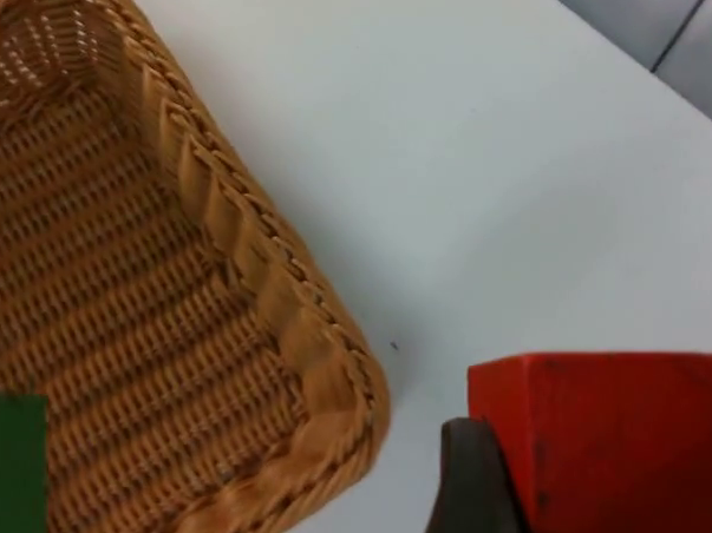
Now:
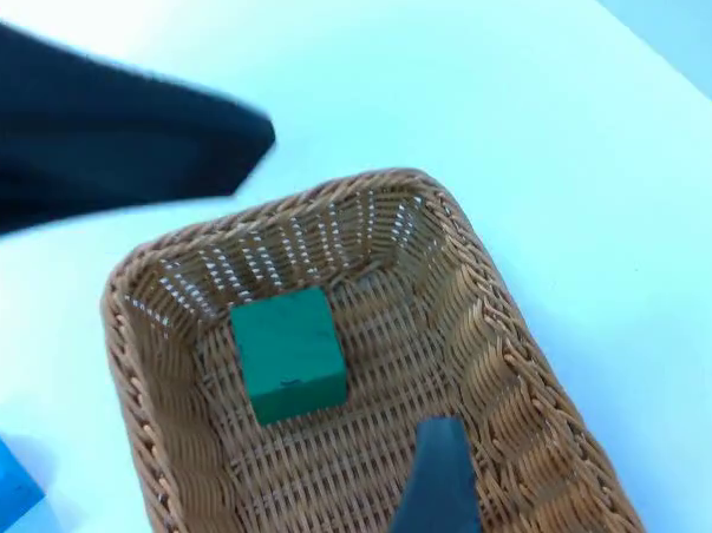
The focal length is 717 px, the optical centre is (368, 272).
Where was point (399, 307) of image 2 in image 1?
[106, 127]
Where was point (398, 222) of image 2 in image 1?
[80, 31]
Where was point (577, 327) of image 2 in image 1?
[304, 119]
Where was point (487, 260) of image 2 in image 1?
[162, 52]
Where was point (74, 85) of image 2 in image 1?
moved
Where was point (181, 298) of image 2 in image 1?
out of view
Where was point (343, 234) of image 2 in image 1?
[22, 55]
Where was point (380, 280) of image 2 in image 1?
[83, 101]
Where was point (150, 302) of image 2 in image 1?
out of view
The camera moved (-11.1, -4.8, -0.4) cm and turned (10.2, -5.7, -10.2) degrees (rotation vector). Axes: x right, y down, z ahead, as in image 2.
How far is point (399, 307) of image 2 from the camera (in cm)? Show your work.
Match in image 1: (106, 127)
Lens distortion: small
Without the rotation = (106, 127) rotated by (-10.2, 5.7, 10.2) degrees = (206, 223)
Disparity in x = 206 - 399 = -193 px
Pixels from centre = 206 - 368 = -162 px
Depth = (focal length * move right - pixels from centre * move ahead) / disparity = (717 * (-11.1) - (-162) * (-0.4)) / (-193) = (-7958.7 - 64.8) / (-193) = -8023.5 / (-193) = 41.6 cm
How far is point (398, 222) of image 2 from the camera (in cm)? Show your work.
Match in image 1: (80, 31)
Lens distortion: small
Without the rotation = (80, 31) rotated by (-10.2, 5.7, 10.2) degrees = (203, 134)
Disparity in x = 203 - 398 = -195 px
Pixels from centre = 203 - 368 = -165 px
Depth = (focal length * move right - pixels from centre * move ahead) / disparity = (717 * (-11.1) - (-165) * (-0.4)) / (-195) = (-7958.7 - 66) / (-195) = -8024.7 / (-195) = 41.2 cm
